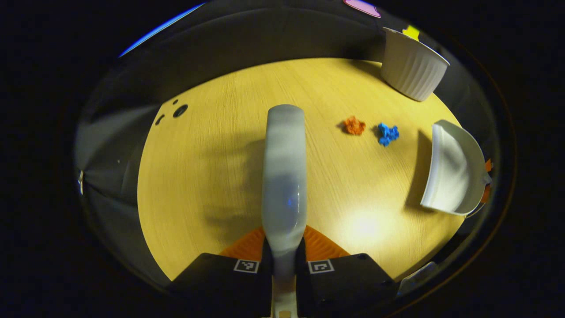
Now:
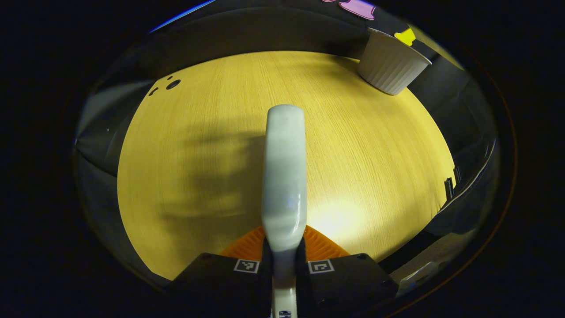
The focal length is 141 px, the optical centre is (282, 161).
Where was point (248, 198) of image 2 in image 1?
hidden
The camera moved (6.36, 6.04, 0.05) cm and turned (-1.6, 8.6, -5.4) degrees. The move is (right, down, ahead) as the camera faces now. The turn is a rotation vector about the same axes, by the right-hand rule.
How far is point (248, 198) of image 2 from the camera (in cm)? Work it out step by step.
Same point in image 1: hidden, so can't triangulate
Depth by eye: about 17.7 cm
